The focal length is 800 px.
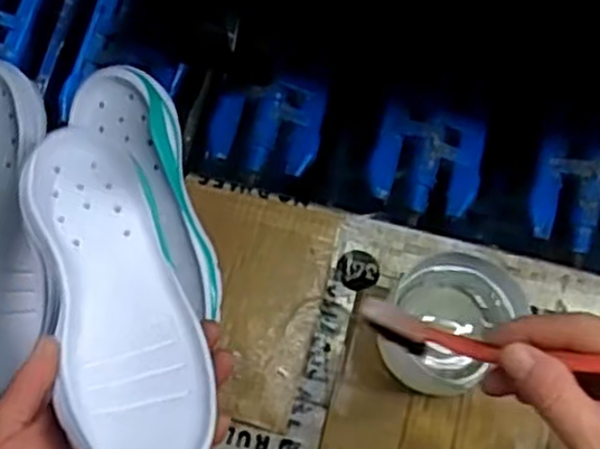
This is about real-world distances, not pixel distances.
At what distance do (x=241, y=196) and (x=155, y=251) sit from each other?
0.489 ft

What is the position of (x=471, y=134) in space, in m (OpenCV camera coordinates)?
(0.147, -0.077, 0.698)

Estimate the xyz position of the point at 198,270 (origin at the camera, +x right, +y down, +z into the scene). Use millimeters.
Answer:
(-72, 33, 566)

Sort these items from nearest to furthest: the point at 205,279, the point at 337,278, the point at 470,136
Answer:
the point at 205,279 → the point at 337,278 → the point at 470,136

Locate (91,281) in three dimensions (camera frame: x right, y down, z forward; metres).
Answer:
(-0.127, 0.035, 0.480)

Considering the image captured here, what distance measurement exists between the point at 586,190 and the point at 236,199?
0.29m

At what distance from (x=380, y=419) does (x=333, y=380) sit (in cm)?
4.5

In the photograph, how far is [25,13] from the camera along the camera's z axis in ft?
2.40

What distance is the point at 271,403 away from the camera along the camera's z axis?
1.944ft

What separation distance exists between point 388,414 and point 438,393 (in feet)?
0.13

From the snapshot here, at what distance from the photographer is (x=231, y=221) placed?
2.081ft

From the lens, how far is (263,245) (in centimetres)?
63.0

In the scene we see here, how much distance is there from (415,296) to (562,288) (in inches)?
4.77

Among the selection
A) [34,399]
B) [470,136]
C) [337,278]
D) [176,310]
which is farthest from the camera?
[470,136]

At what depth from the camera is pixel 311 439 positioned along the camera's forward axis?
0.59 m

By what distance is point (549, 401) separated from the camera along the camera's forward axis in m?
0.36

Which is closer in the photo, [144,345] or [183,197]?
[144,345]

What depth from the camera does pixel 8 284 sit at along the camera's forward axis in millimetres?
577

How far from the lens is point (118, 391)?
44.7 cm

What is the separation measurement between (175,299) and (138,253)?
38 millimetres

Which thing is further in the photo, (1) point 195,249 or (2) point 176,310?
(1) point 195,249

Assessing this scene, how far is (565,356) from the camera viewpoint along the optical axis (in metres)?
0.37

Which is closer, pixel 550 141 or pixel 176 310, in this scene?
pixel 176 310
